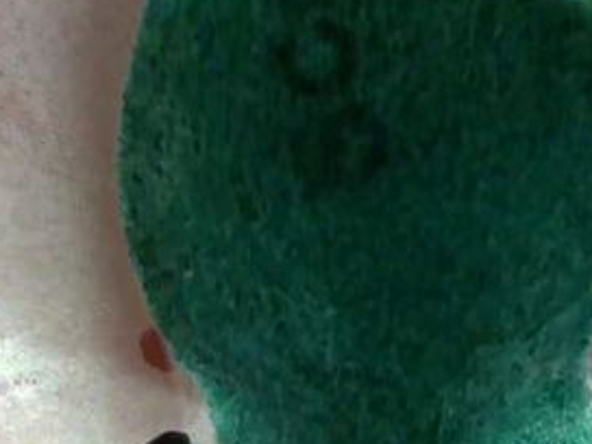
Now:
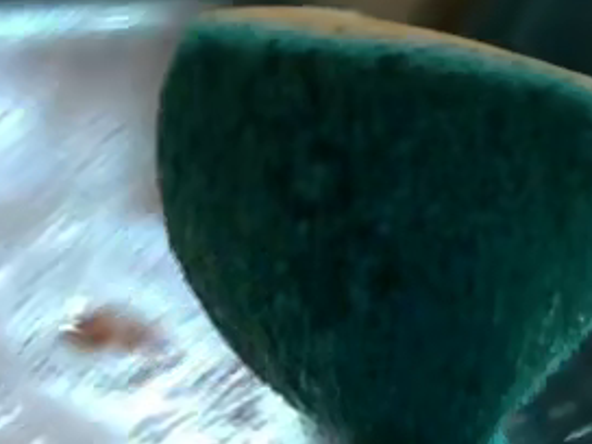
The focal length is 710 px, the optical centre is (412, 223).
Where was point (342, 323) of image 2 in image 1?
moved
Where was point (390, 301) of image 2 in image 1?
moved
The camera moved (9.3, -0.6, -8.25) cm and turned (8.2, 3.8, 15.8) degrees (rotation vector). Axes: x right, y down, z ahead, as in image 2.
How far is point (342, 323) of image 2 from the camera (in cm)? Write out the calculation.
Same point in image 1: it moved, so can't triangulate
Estimated depth ≈ 7.2 cm
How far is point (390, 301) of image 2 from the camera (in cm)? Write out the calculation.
Same point in image 1: it moved, so can't triangulate
Estimated depth ≈ 7.1 cm
